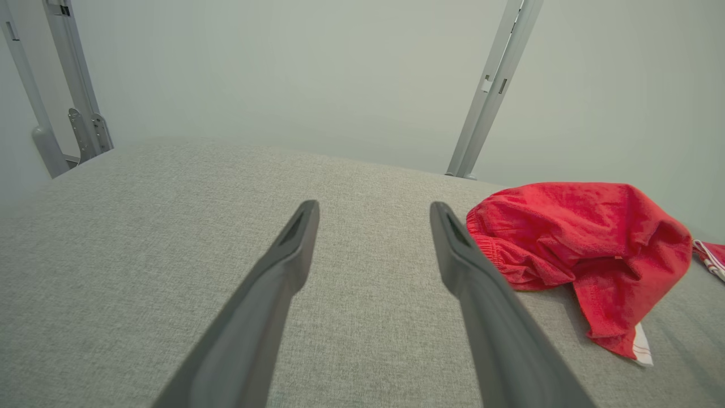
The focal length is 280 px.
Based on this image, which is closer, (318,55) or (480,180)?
(318,55)

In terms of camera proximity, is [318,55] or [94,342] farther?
[318,55]

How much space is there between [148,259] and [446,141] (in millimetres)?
675

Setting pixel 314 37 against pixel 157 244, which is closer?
pixel 157 244

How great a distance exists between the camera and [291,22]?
59.8 cm

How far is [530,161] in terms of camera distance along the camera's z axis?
75.5 cm

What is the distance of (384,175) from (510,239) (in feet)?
0.659

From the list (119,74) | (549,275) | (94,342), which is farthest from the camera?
(119,74)

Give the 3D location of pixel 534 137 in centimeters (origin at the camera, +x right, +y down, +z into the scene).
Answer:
(45.6, -15.1, 71.9)

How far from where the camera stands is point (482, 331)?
6.3cm

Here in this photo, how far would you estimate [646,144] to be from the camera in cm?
71.2

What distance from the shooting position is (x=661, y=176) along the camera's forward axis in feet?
2.488

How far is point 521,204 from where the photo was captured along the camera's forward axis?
10.20 inches

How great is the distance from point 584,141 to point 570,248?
2.218 feet

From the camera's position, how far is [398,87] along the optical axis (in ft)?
2.174

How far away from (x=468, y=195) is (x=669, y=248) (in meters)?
0.218

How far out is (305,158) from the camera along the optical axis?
0.423 meters

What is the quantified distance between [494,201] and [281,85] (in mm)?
579

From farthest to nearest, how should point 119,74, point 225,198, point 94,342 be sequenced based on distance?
1. point 119,74
2. point 225,198
3. point 94,342

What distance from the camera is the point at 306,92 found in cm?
67.5

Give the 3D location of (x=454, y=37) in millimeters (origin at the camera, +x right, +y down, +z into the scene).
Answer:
(205, -348, 604)

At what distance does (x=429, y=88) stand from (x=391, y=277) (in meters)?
0.548

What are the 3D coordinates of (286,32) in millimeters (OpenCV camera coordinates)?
(-167, -362, 609)
